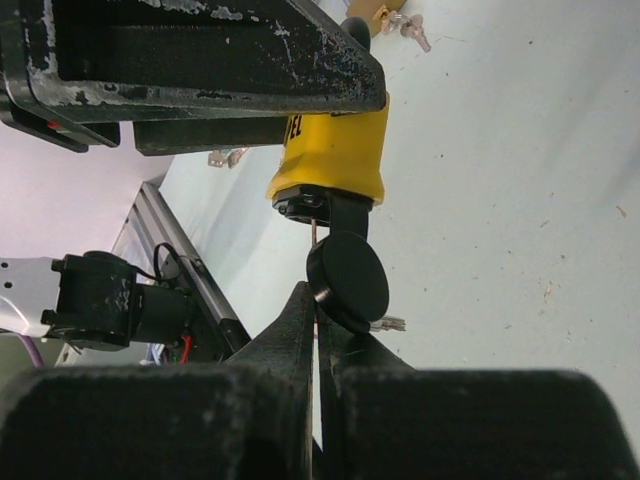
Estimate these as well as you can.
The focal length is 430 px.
i need the depth for the black-headed key at column 350, row 283
A) 186 millimetres
B) 648 millimetres
C) 348 millimetres
D) 100 millimetres
D)

Checking: how far is the point at column 608, row 58 from my camera right now?
A) 242 millimetres
B) 418 millimetres
A)

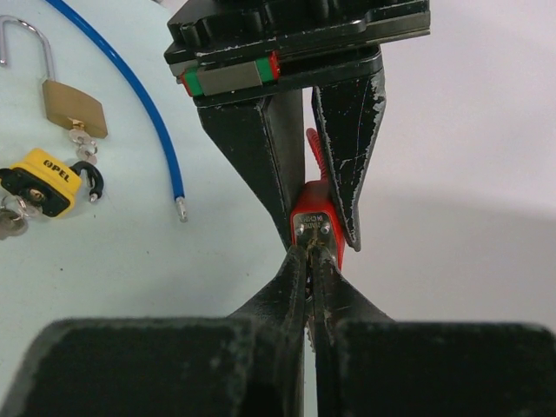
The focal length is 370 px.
i need the depth for the brass padlock at column 75, row 106
A) 776 millimetres
B) 390 millimetres
C) 196 millimetres
D) 1546 millimetres
B)

Checking: how far is the point at column 242, row 192 from my camera right now?
A) 1263 millimetres
B) 616 millimetres
B)

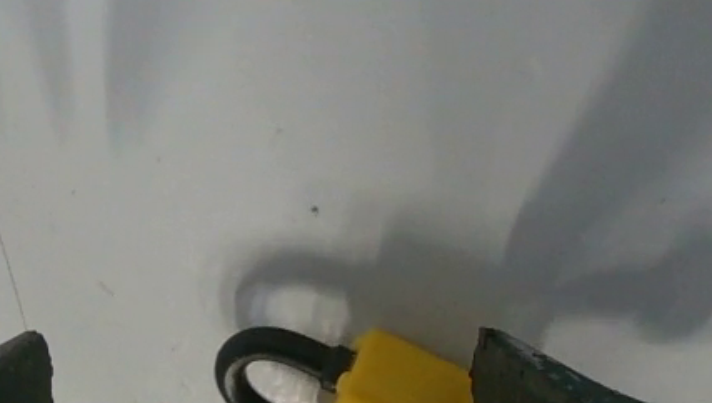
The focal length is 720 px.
i need the depth for the point at column 457, row 147
A) 299 millimetres
B) 142 millimetres
C) 629 millimetres
D) 68 millimetres
B)

Checking: how far is the point at column 672, row 64 from my camera right now?
A) 189 millimetres
B) 129 millimetres
B)

